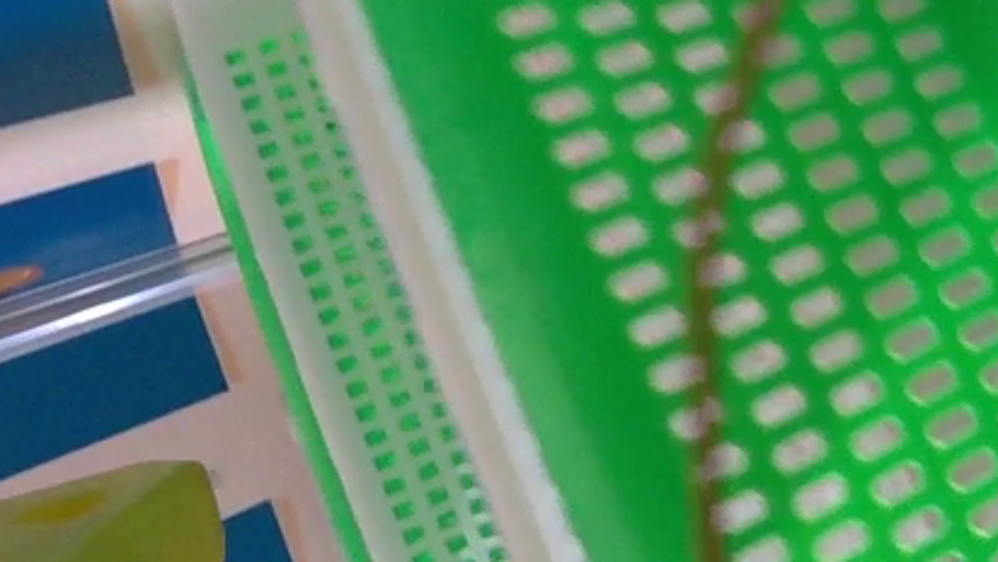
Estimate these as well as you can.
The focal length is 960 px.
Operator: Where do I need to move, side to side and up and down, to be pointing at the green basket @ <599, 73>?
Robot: Left by 0.009 meters, then up by 0.019 meters.
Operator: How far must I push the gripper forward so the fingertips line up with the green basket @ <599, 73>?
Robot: 0.070 meters.
